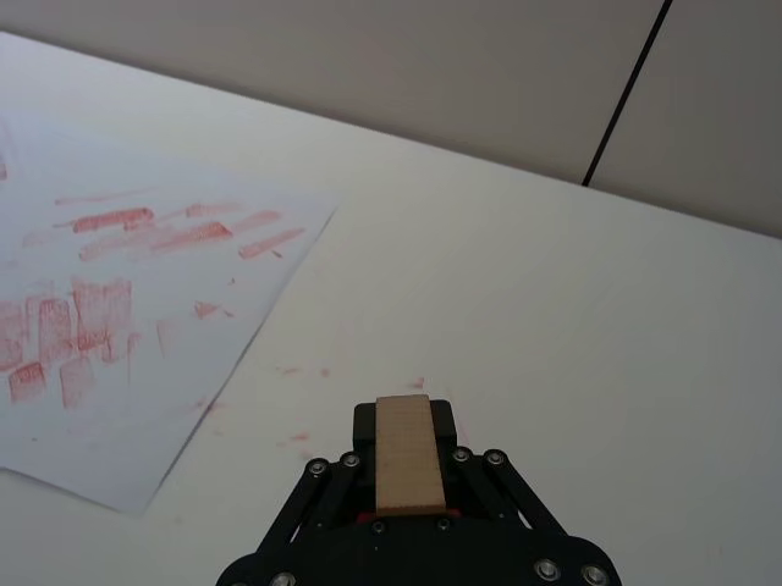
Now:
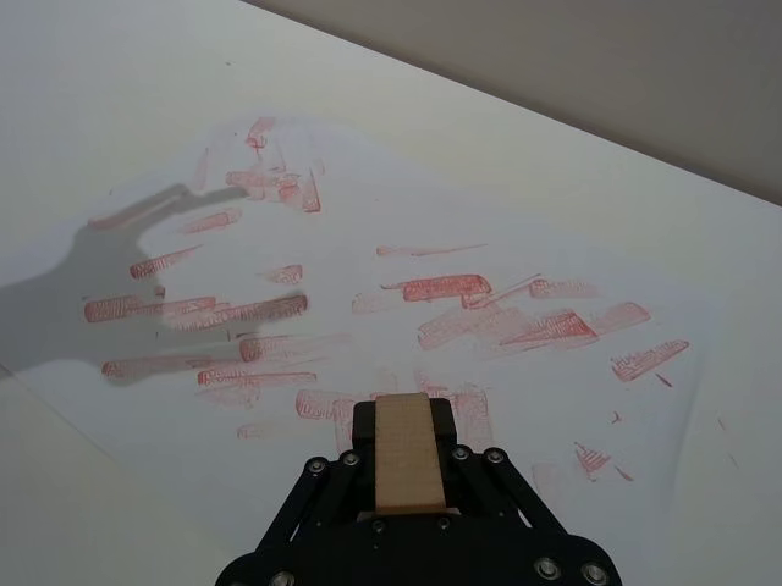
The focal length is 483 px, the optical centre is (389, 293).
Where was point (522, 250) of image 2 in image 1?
[184, 187]
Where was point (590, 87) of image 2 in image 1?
[256, 67]
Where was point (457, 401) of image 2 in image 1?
[105, 291]
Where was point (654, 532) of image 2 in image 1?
[244, 343]
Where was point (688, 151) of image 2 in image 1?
[336, 108]
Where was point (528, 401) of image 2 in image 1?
[165, 281]
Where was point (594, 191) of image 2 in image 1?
[256, 141]
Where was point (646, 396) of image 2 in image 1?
[262, 265]
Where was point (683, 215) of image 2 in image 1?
[323, 150]
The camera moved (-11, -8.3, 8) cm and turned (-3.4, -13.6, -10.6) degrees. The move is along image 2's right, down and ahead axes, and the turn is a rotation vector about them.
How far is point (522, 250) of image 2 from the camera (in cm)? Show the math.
Match in image 1: (184, 187)
Lens distortion: small
Corrected for the turn = (184, 187) rotated by (3.4, 13.6, 10.6) degrees = (330, 140)
Parallax in x = 330 - 522 = -192 px
Pixels from centre = 330 - 389 = -59 px
Depth = (focal length * move right - pixels from centre * move ahead) / parallax = (483 * (-11) - (-59) * 8) / (-192) = (-5313 - (-472)) / (-192) = -4841 / (-192) = 25.2 cm
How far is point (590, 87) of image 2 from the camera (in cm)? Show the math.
Match in image 1: (256, 67)
Lens distortion: small
Corrected for the turn = (256, 67) rotated by (3.4, 13.6, 10.6) degrees = (417, 27)
Parallax in x = 417 - 590 = -173 px
Pixels from centre = 417 - 389 = 28 px
Depth = (focal length * move right - pixels from centre * move ahead) / parallax = (483 * (-11) - 28 * 8) / (-173) = (-5313 - 224) / (-173) = -5537 / (-173) = 32.0 cm
